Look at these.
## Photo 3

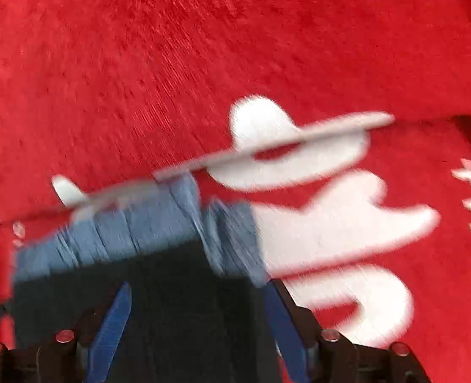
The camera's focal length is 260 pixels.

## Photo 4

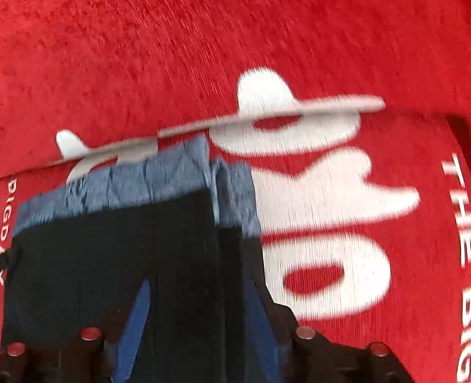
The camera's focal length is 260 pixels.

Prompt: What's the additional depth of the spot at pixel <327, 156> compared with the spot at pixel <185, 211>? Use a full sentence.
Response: The additional distance from the camera to the spot at pixel <327, 156>, beyond the spot at pixel <185, 211>, is 3.8 cm.

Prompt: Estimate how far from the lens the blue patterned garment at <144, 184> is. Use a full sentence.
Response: The estimated depth of the blue patterned garment at <144, 184> from the camera is 17.3 cm.

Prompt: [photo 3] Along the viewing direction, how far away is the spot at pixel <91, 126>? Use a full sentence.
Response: The spot at pixel <91, 126> is at a depth of 17.4 cm.

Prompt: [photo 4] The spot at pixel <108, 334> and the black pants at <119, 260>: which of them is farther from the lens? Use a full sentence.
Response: Ranking the spot at pixel <108, 334> and the black pants at <119, 260> by depth, the farther comes out as the black pants at <119, 260>.

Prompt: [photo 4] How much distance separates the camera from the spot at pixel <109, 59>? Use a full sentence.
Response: Measured from the camera, the spot at pixel <109, 59> is 15.9 cm away.

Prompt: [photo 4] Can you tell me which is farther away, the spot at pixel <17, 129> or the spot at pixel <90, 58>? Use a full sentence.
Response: Out of the spot at pixel <17, 129> and the spot at pixel <90, 58>, the one further from the camera is the spot at pixel <17, 129>.

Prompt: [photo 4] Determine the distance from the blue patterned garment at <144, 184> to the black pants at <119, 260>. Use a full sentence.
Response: The black pants at <119, 260> lies at a distance from the blue patterned garment at <144, 184> of about 5.7 cm.

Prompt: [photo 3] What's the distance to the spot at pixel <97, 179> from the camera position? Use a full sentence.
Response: In camera coordinates, the spot at pixel <97, 179> has a depth of 21.3 cm.

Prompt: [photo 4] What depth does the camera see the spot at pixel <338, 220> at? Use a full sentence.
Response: The distance between the lens and the spot at pixel <338, 220> is 18.7 cm.

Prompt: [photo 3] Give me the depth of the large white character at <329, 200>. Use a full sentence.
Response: The large white character at <329, 200> has a depth from the camera of 19.6 cm.

